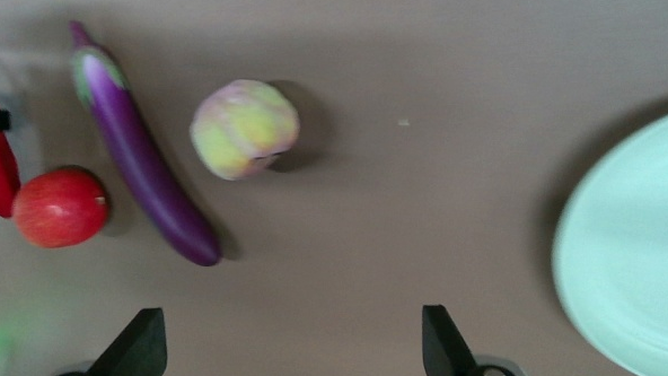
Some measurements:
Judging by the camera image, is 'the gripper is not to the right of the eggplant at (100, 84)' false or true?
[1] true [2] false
2
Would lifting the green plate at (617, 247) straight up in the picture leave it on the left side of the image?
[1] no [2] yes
1
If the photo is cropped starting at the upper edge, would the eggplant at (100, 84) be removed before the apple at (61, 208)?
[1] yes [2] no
1
